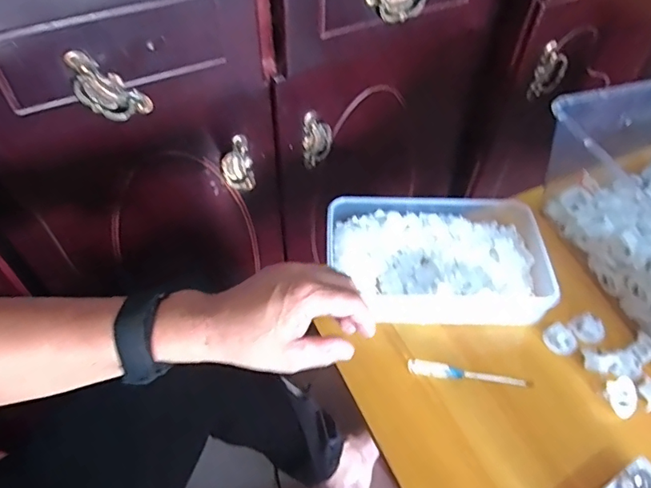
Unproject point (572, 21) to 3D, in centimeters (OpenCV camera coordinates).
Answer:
(33.0, -29.9, 67.1)

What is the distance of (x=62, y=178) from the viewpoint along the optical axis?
1.819 ft

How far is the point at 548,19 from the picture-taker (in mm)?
648

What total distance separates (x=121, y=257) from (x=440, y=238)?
404mm

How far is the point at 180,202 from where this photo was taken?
25.37 inches

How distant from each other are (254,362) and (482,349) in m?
0.262

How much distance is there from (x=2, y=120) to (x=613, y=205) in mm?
665

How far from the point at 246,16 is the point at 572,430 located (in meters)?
0.509

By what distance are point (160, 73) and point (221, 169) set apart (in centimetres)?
16.0

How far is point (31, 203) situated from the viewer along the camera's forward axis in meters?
0.559

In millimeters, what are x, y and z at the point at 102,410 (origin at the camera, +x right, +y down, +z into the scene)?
(-228, 170, 513)

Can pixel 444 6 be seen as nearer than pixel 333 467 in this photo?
Yes

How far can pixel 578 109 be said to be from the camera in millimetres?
554

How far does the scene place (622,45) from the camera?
0.749 meters

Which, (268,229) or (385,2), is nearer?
(385,2)

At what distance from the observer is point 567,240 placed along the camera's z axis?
598 mm

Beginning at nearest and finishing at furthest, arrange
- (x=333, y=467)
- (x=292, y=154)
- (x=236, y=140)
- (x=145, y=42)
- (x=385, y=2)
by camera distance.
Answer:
(x=145, y=42) → (x=385, y=2) → (x=236, y=140) → (x=292, y=154) → (x=333, y=467)

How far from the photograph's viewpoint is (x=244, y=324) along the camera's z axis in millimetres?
374

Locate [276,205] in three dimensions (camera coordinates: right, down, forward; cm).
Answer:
(-7.1, -5.6, 72.7)

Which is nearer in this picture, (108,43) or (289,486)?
(108,43)

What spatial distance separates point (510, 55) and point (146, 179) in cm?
51.0

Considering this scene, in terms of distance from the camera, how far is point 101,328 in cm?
36.8

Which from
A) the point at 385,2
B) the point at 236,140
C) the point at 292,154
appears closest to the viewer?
the point at 385,2
